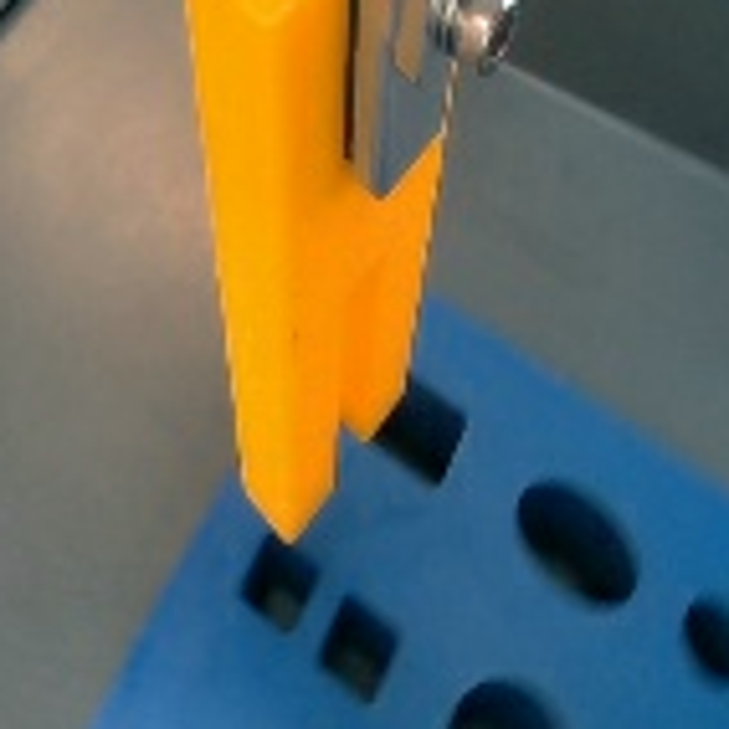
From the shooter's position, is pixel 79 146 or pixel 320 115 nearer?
pixel 320 115

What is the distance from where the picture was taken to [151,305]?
388mm

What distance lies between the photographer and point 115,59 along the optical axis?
0.446 meters

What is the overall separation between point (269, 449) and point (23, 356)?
0.717 ft

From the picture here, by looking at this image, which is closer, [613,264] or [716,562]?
[716,562]

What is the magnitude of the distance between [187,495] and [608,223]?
238 millimetres

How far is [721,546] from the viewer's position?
310 millimetres

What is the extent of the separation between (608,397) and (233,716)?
208 millimetres

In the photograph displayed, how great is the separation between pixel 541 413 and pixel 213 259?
173 millimetres

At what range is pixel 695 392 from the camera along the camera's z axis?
0.392 metres

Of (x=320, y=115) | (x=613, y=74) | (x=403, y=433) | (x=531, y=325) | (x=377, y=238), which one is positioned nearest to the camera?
(x=320, y=115)

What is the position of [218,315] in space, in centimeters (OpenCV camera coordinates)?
(-7.2, -1.8, 38.9)

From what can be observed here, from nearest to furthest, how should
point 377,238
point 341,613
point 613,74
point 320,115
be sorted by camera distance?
point 320,115
point 377,238
point 341,613
point 613,74

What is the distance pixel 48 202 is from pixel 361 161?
1.047 feet

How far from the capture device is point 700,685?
292mm

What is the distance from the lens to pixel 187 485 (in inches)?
14.01

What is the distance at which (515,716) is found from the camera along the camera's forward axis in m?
0.305

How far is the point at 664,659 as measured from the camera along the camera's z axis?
294 millimetres

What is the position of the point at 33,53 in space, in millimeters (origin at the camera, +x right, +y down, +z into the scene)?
(-194, -136, 444)

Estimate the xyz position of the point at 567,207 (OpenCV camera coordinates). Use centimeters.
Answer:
(10.6, -6.3, 42.8)

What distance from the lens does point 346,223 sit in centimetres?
15.7

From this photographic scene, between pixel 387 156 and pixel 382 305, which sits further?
pixel 382 305

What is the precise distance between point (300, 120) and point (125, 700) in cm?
20.2
